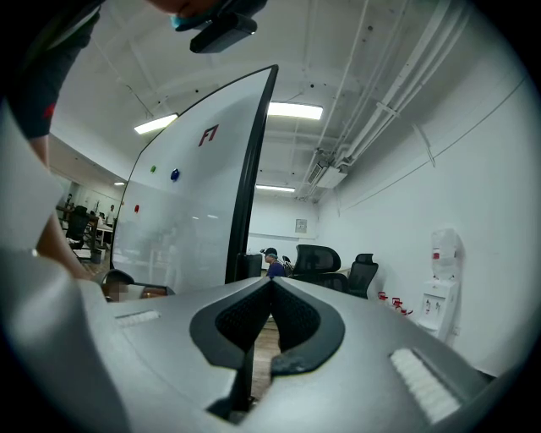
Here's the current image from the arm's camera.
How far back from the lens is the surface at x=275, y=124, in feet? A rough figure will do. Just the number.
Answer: 8
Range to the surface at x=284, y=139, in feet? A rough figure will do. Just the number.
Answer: 9
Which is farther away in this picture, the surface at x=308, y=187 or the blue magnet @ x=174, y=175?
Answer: surface at x=308, y=187
